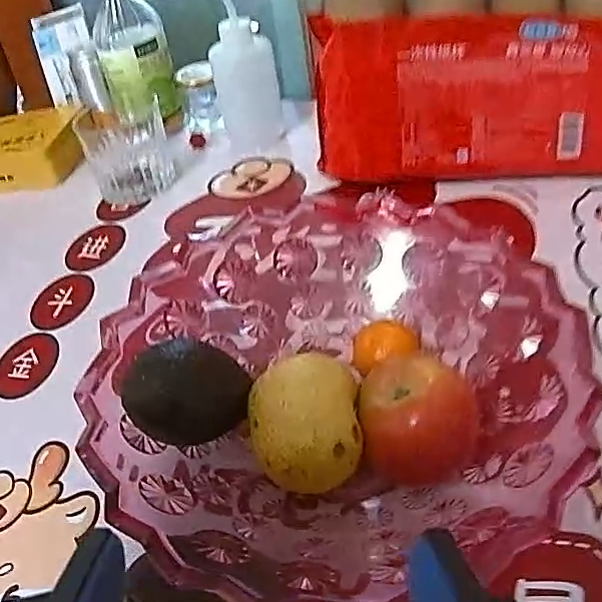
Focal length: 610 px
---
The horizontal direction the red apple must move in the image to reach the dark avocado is left.
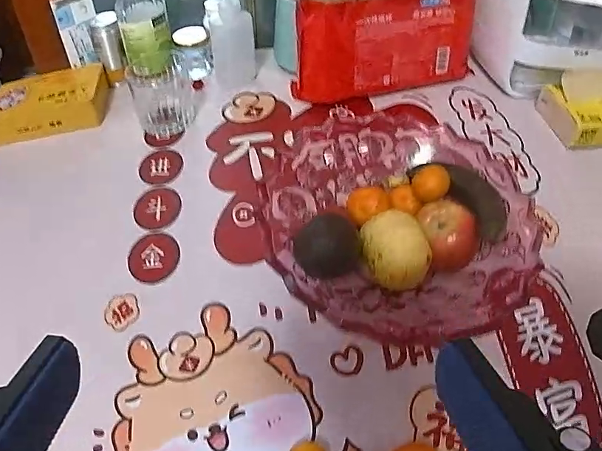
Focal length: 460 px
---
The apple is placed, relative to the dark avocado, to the right in this shot.
